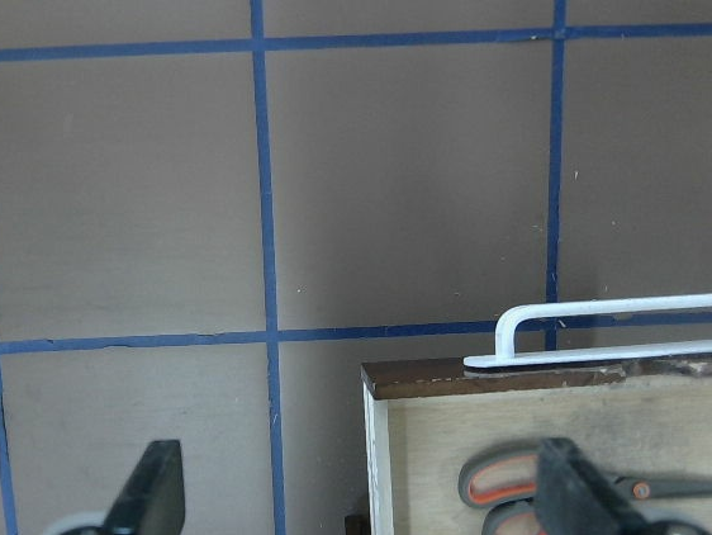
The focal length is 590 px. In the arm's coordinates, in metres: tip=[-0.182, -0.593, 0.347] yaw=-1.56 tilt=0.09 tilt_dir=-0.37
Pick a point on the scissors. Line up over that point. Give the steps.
Scissors: pixel (523, 502)
Going straight down, the gripper lands at: (325, 300)
Error right in the image: about 0.126 m
Error up in the image: about -0.121 m
Image right, in the arm's axes = (cos(yaw), sin(yaw)) = (cos(-1.56), sin(-1.56)) = (0.011, -1.000)
Image up, in the arm's axes = (-sin(yaw), cos(yaw)) = (1.000, 0.011)
Move = error right * image right + error up * image up = 0.126 * (0.011, -1.000) + (-0.121) * (1.000, 0.011) = (-0.120, -0.127) m
Goal = tip + move = (-0.182, -0.593) + (-0.120, -0.127) = (-0.302, -0.720) m
Distance to move = sqrt((-0.120)^2 + (-0.127)^2) = 0.175 m
Lined up before the move (within 0.02 m)? 0.175 >= 0.02, so no
